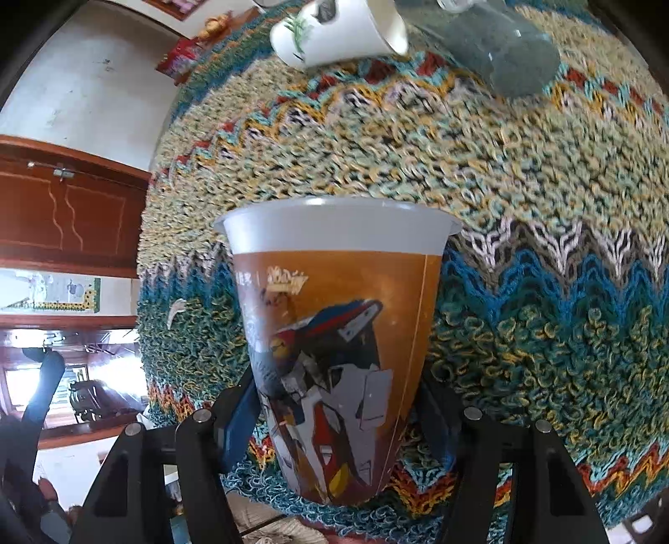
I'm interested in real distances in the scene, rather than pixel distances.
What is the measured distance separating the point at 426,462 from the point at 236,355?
0.144m

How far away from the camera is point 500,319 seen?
0.105 meters

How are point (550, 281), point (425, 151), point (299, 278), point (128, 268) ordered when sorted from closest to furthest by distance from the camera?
1. point (299, 278)
2. point (550, 281)
3. point (425, 151)
4. point (128, 268)

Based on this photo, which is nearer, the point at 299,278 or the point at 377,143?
the point at 299,278

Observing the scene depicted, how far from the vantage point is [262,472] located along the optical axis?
163 millimetres

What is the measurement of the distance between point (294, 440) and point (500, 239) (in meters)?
0.124

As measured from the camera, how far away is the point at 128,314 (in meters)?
1.572

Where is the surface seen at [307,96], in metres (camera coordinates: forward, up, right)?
(0.149, 0.148, -0.023)

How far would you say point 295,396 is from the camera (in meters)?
0.072

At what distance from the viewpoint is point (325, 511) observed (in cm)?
13.6

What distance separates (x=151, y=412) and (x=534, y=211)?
0.436 meters

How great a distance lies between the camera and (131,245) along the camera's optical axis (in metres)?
1.530

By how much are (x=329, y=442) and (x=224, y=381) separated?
13.5cm

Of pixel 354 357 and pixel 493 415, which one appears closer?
pixel 354 357

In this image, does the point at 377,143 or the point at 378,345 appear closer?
the point at 378,345

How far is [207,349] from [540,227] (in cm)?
24.1

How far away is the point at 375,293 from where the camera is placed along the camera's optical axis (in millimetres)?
64

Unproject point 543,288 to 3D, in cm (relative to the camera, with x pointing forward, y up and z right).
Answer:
(9.5, 0.4, 9.8)

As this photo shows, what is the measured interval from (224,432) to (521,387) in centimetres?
12.8

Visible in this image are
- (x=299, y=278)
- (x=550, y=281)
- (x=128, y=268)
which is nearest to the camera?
(x=299, y=278)

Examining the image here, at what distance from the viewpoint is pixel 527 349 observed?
9.7 centimetres

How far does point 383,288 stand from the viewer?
0.064m

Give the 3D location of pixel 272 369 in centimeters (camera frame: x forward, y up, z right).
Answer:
(7.4, -2.2, -2.0)
